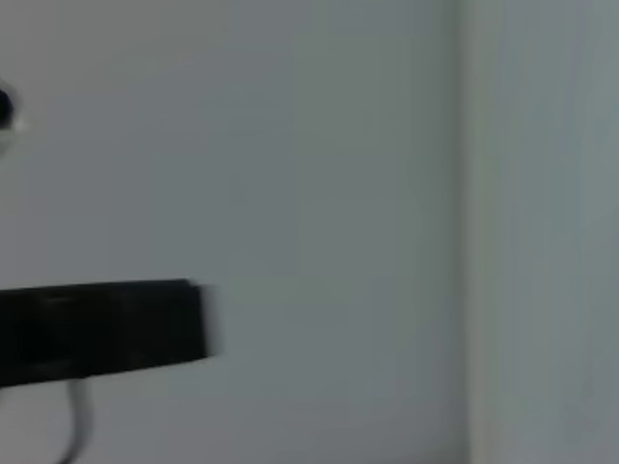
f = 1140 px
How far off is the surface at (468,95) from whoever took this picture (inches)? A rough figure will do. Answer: 35 in
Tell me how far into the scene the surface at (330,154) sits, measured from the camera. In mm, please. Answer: 853 mm
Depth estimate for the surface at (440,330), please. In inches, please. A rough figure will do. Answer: 36 in
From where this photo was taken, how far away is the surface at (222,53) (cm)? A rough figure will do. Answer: 81 cm
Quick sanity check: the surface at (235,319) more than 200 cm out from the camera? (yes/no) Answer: No
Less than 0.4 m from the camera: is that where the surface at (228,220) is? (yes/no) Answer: No
